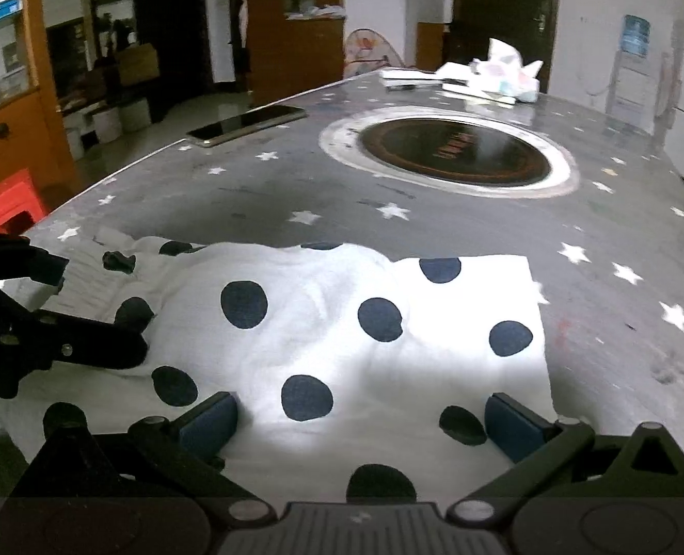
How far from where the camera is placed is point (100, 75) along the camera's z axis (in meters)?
2.704

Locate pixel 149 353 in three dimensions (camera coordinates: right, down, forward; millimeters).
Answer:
(-81, 30, 145)

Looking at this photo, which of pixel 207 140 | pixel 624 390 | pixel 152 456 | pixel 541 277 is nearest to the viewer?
pixel 152 456

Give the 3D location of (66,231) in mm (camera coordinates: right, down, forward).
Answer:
(-273, -50, 308)

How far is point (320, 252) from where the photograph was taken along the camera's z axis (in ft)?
0.573

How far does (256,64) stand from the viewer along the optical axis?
2694mm

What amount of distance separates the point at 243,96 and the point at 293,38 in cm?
129.7

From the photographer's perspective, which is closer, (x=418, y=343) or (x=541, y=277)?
(x=418, y=343)

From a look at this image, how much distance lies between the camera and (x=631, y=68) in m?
2.377

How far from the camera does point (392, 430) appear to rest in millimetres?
127

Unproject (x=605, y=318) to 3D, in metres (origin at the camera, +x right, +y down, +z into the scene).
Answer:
(0.165, 0.023, 0.199)

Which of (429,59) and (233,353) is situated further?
(429,59)

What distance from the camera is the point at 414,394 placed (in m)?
0.137

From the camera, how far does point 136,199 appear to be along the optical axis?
1.131 ft

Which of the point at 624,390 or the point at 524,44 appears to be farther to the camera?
the point at 524,44

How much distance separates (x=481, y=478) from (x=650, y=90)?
4012 mm

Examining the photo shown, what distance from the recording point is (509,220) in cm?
28.8

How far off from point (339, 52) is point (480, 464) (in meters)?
3.589

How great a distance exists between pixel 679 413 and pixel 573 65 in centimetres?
397.8

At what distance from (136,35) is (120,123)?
3.364 feet

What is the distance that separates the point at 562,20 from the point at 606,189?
12.262 ft

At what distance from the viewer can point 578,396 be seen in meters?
0.158

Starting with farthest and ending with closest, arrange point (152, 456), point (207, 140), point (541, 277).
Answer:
point (207, 140), point (541, 277), point (152, 456)
